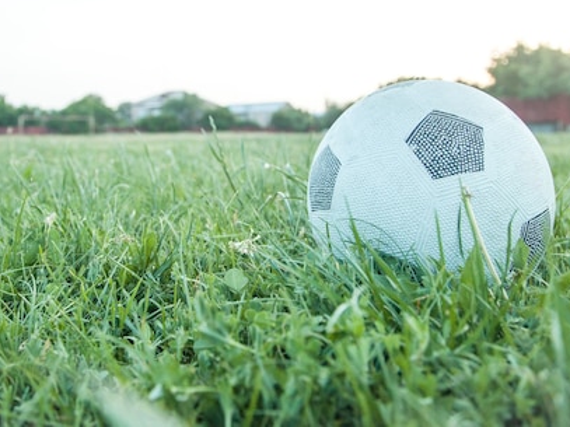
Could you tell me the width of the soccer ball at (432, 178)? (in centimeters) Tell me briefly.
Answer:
It measures about 22.0 cm.
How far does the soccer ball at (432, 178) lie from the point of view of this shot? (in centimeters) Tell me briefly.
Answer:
Estimated at 55.5 cm.
